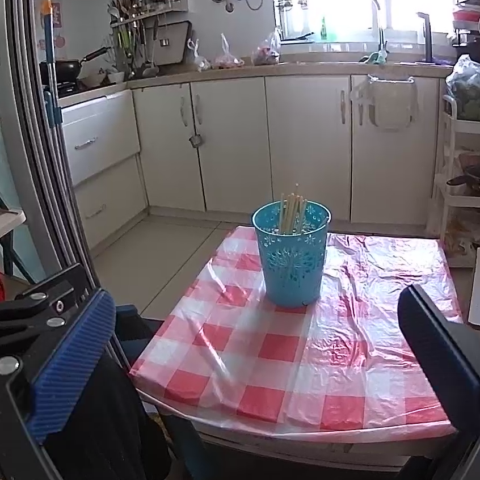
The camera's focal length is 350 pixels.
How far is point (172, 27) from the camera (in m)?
1.969
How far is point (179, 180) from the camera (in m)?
1.820
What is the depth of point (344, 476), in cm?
59.6
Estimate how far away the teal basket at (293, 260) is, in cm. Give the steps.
True size ~ 10.9 cm
Opposite edges: (260, 254), (325, 254)
Size in pixels = 325 - 260 = 65 px
Depth = focal length * true size / size in pixels = 350 * 10.9 / 65 = 58.7 cm
